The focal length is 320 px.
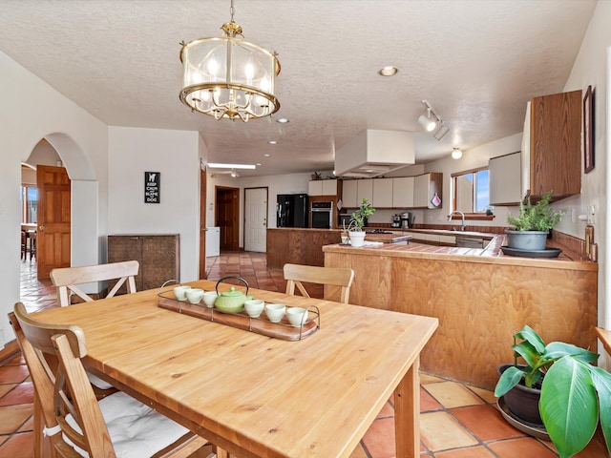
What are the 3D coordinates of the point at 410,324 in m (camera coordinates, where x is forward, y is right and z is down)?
(1.31, 0.42, 0.39)

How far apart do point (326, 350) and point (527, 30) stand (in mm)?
2357

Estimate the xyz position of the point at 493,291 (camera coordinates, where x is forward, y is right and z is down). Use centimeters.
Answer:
(210, 121, 40)

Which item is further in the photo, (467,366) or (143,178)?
(143,178)

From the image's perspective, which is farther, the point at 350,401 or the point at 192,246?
the point at 192,246

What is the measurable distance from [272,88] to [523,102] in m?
3.05

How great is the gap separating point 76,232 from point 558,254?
16.4 feet

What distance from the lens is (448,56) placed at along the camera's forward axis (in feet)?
7.94

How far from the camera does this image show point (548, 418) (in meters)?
1.18

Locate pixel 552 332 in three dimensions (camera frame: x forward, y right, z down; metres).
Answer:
(1.93, 1.47, 0.62)

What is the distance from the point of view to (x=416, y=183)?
6605 mm

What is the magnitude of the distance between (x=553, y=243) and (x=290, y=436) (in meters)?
3.28

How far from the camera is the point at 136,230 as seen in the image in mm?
4547

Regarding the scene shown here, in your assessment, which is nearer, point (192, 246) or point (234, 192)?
point (192, 246)

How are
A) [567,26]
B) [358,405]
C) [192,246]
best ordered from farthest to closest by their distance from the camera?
[192,246], [567,26], [358,405]

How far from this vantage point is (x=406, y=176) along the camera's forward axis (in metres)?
7.25

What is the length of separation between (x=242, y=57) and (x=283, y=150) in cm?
456

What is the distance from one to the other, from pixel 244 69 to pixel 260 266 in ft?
18.6

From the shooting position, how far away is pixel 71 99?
3.46 metres

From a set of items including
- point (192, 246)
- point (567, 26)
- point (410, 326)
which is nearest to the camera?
point (410, 326)

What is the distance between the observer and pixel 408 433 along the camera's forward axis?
4.47 ft

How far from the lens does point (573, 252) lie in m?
2.30

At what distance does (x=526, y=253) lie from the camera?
2.04 meters
